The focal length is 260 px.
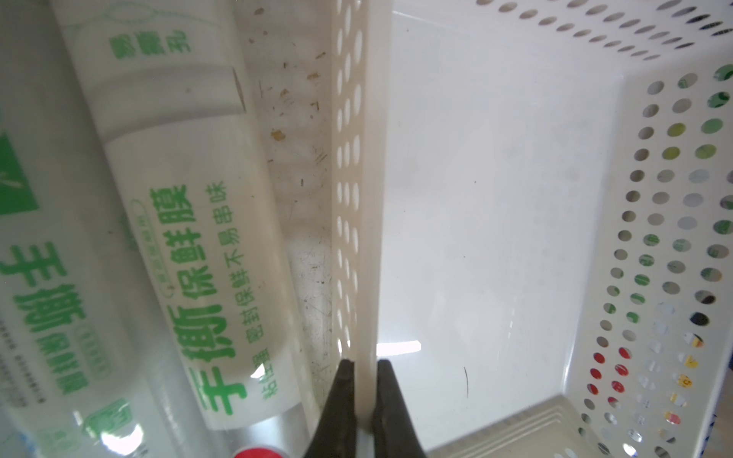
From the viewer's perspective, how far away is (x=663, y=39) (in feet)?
0.51

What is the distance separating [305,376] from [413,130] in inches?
5.09

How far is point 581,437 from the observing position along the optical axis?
0.726ft

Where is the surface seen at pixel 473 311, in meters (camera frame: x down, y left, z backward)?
(0.058, -0.079, -0.187)

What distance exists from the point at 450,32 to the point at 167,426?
0.21m

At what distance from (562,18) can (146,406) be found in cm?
25.2

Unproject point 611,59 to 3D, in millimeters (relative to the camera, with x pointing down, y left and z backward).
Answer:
(-106, -165, -172)

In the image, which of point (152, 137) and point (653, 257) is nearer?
point (152, 137)

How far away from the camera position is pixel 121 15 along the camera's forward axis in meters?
0.07

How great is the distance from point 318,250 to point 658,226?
22.9 centimetres

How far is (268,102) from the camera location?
0.12m

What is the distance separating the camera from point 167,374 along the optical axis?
9.1 cm

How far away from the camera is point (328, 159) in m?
0.14

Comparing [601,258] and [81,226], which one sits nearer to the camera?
[81,226]

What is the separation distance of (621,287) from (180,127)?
0.29 metres

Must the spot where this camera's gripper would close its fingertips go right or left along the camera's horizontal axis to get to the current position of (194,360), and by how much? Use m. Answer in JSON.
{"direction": "left", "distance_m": 0.061}

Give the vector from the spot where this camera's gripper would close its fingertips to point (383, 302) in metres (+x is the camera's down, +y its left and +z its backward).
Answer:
(-0.007, -0.011, -0.063)

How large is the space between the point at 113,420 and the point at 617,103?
0.32 m

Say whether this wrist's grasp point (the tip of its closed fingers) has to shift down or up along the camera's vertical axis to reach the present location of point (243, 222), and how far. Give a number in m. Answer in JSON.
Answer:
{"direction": "up", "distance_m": 0.052}

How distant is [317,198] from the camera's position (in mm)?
137

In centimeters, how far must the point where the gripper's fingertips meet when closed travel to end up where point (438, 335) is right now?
10.1

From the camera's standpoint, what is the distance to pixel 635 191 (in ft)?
0.61

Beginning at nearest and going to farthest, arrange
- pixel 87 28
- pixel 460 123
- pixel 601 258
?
pixel 87 28 → pixel 460 123 → pixel 601 258

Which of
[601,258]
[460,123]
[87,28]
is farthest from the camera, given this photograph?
[601,258]

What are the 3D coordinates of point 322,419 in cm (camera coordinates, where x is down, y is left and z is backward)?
(4.7, 1.1, -6.6)

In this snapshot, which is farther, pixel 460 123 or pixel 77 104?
pixel 460 123

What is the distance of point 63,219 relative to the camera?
0.07 metres
